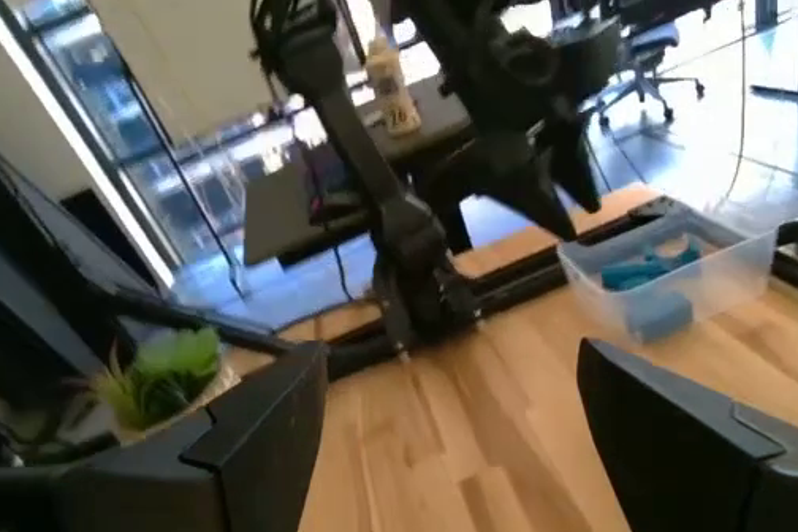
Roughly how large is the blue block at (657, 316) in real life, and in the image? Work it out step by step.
True size: about 7.3 cm
Endpoints: (627, 329), (690, 304)
Apparent size = sqrt((690 - 627)^2 + (329 - 304)^2) = 68 px
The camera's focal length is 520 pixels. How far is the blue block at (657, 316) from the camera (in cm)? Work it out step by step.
Distance from the camera = focal length * true size / apparent size = 520 * 7.3 / 68 = 55.8 cm
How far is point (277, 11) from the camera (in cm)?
50.8
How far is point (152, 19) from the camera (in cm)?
266.6
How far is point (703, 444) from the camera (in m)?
0.07
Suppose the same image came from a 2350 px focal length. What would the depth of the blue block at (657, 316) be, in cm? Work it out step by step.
Distance from the camera = focal length * true size / apparent size = 2350 * 7.3 / 68 = 252.3 cm
